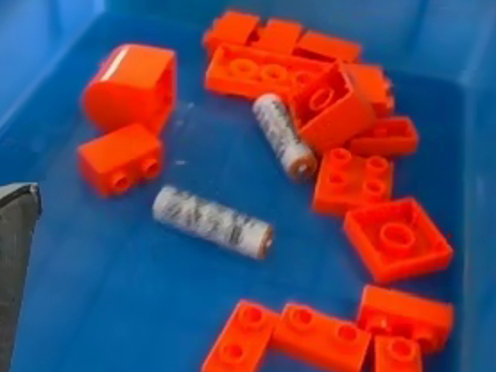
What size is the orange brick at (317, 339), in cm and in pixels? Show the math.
Physical size ≈ 3.0 cm
Opposite edges: (276, 324), (364, 356)
Size in the image = √((364 - 276)² + (356 - 324)²) = 94 px
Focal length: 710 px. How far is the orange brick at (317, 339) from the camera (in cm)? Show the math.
Distance from the camera = focal length · physical size / size in the image = 710 · 3.0 / 94 = 22.7 cm
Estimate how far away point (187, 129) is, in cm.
31.9
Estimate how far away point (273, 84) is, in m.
0.33
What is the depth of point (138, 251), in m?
0.26
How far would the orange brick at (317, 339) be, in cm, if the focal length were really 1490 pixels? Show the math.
Distance from the camera = focal length · physical size / size in the image = 1490 · 3.0 / 94 = 47.6 cm
